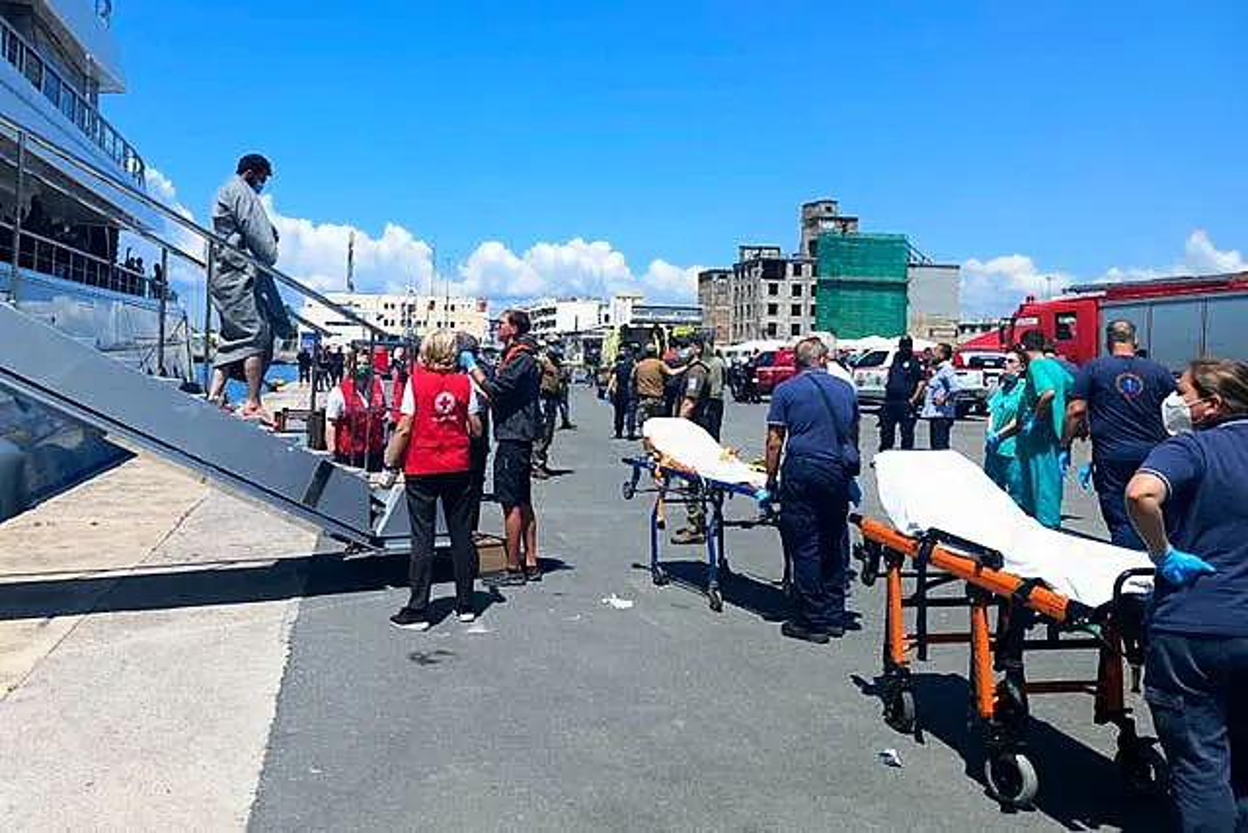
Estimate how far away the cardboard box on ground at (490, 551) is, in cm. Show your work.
Endpoints: (485, 532), (485, 575)
True size ≈ 33.3 cm
Apparent size = 575 - 532 = 43 px
Focal length ≈ 1130 px
Depth = focal length * true size / apparent size = 1130 * 33.3 / 43 = 875.1 cm
